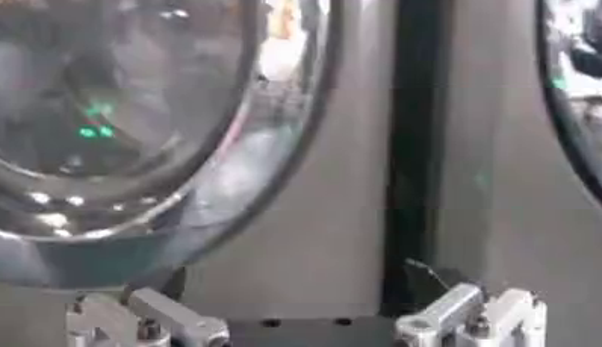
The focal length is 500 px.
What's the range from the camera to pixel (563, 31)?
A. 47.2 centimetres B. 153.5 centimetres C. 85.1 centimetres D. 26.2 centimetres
A.
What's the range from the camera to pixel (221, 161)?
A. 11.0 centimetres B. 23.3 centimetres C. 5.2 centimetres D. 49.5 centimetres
D.
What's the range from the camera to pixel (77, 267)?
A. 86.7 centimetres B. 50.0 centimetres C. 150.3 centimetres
B.
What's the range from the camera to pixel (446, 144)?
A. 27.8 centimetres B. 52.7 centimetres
B.
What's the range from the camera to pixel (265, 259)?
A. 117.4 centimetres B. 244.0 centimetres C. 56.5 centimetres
C.
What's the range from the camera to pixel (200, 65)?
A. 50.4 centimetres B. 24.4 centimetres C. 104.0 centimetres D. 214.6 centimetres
A.
